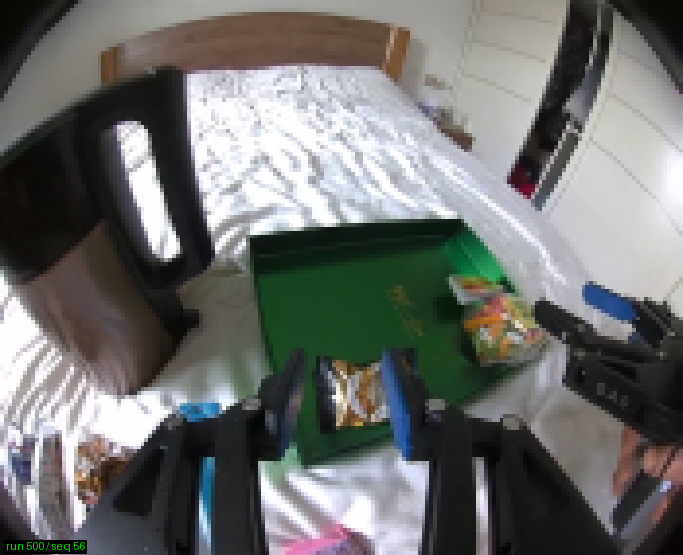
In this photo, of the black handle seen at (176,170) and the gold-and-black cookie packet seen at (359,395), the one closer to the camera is the black handle.
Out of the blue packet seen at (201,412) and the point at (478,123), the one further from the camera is the point at (478,123).
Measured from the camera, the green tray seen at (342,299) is 0.264 m away.
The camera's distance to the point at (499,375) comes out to 0.231 m.
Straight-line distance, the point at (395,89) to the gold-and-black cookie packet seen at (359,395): 1.358 m.
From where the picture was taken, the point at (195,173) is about 0.128 m away.
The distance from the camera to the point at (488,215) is 0.428 m.
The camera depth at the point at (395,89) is 1.001 m.
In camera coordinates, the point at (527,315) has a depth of 0.212 m.
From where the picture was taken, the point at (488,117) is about 1.201 m away.
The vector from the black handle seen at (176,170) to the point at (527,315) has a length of 0.308 m.
